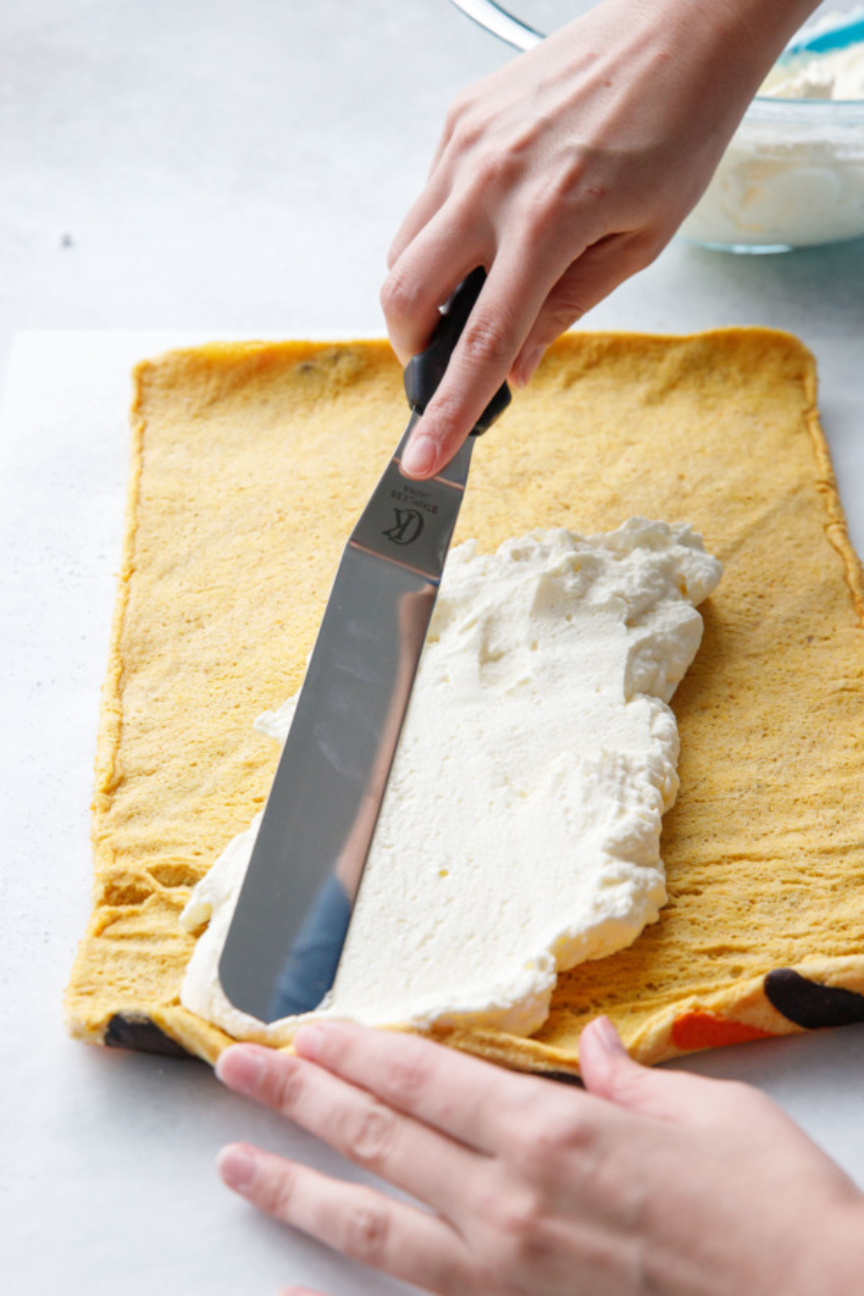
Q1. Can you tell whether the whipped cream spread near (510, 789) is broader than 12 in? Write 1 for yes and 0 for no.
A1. 0

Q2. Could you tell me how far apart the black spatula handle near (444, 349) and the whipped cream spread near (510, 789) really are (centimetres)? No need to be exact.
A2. 16 cm

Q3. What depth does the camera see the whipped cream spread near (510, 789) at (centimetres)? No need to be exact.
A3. 62 cm

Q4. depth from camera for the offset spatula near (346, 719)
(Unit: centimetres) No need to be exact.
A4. 61 cm

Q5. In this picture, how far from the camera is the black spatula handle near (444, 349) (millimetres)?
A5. 638 mm

